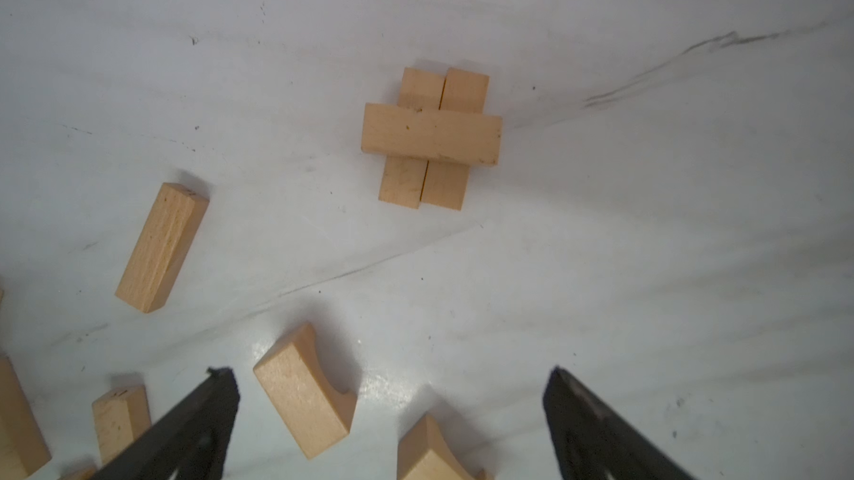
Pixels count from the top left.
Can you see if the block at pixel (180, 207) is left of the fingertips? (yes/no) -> yes
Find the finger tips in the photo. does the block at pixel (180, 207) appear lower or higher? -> The block at pixel (180, 207) is higher in the photo.
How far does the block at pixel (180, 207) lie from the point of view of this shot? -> It's 197 millimeters away.
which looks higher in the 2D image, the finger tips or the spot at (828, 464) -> The finger tips are higher in the 2D image.
